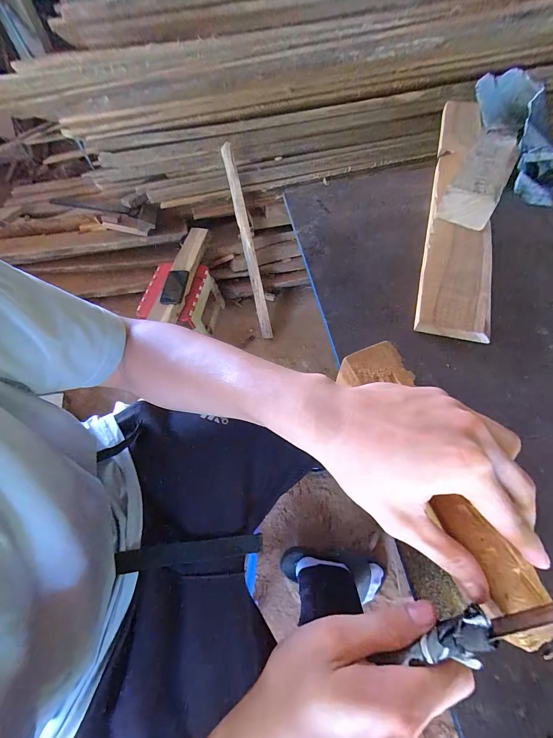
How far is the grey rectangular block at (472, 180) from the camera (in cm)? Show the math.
Edges: (504, 132), (457, 225)
True size ~ 13.4 cm
Apparent size = sqrt((504 - 457)**2 + (225 - 132)**2) = 104 px
Focal length ~ 300 px
Distance = focal length * true size / apparent size = 300 * 13.4 / 104 = 38.7 cm
